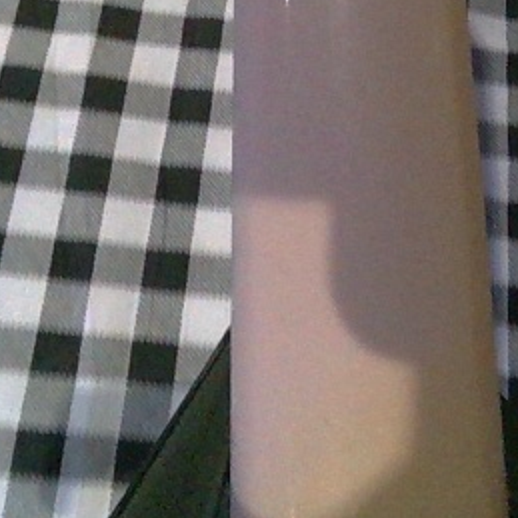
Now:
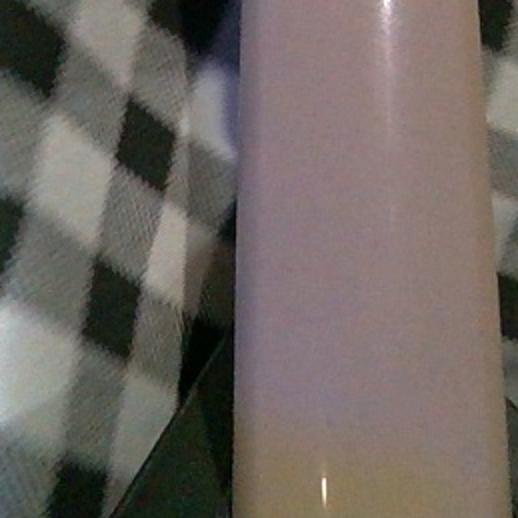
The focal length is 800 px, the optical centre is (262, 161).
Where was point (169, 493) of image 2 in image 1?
on the gripper
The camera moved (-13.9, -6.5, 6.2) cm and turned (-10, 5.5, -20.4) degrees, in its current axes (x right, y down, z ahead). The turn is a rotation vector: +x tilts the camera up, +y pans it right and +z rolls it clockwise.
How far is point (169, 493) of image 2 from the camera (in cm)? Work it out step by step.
In image 1: it moves with the camera, so can't triangulate
Depth by eye ≈ 7.2 cm
